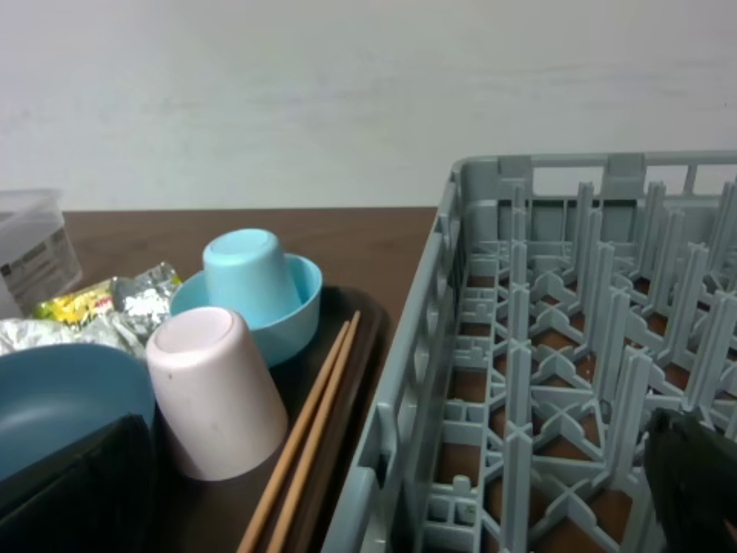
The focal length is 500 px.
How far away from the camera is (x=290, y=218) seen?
2.068 ft

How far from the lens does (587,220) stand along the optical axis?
40.0 cm

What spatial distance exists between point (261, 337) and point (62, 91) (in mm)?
521

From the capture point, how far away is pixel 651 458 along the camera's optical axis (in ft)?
0.296

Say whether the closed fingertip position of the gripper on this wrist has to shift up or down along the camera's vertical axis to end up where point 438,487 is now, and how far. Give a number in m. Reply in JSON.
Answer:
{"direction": "down", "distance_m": 0.075}

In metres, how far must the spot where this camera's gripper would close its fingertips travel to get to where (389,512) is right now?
0.112

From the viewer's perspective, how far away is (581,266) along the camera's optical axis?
1.335 ft

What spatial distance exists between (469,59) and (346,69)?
0.136 m

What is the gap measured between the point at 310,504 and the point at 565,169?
14.16 inches

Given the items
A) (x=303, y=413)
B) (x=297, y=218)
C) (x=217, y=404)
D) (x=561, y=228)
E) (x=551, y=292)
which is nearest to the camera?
(x=217, y=404)

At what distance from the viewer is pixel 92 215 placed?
723mm

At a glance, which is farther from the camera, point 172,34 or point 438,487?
point 172,34

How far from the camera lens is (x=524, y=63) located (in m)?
0.515

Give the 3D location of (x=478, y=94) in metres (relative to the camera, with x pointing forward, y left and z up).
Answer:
(0.539, -0.121, 0.199)

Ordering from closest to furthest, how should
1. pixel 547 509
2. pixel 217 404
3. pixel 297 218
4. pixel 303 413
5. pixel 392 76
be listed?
pixel 547 509
pixel 217 404
pixel 303 413
pixel 392 76
pixel 297 218

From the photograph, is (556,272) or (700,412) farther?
(556,272)

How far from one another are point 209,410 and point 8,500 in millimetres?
214

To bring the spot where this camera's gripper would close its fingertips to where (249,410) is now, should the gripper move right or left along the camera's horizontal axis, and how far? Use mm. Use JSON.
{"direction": "left", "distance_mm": 71}

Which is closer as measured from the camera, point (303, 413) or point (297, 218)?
point (303, 413)

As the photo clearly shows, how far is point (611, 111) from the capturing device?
518 millimetres

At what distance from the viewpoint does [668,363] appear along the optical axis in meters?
0.333

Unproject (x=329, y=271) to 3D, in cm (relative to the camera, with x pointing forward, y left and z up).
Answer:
(50.1, 3.8, 0.5)

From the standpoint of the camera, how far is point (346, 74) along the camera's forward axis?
0.561 m

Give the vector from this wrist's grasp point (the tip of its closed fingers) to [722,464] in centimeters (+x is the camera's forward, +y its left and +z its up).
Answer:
(-2.3, -4.9, 0.6)

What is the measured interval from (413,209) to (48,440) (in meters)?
0.426

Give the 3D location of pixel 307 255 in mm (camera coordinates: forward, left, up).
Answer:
(537, 64, 22)

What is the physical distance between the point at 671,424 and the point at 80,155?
2.558ft
